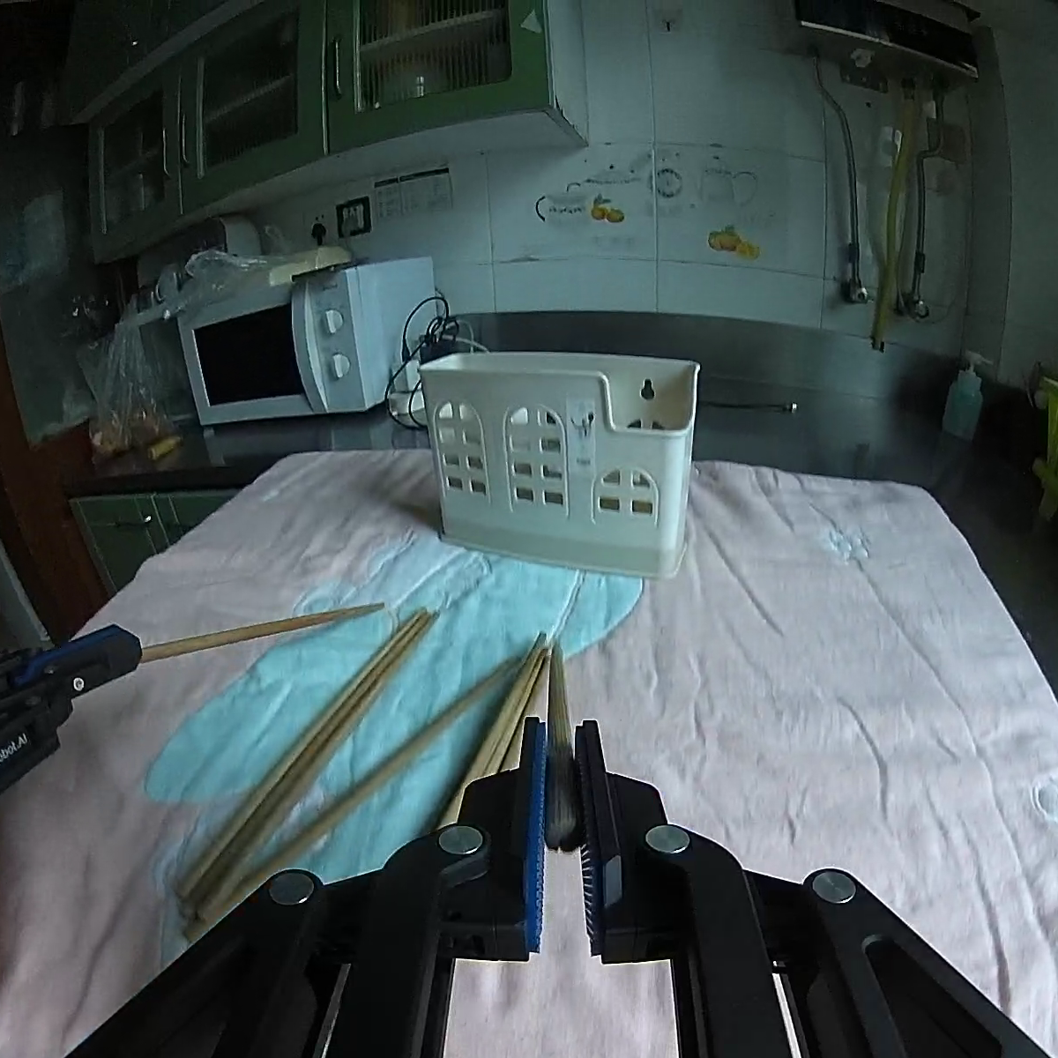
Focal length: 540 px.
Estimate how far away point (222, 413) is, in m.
0.87
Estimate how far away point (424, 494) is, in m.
0.52
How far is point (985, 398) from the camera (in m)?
0.69
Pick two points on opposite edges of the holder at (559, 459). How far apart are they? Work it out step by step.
Actual size ≈ 16.0 cm
Edges: (548, 565), (561, 352)
Size in pixels = √((561 − 548)² + (565 − 352)²) = 213 px
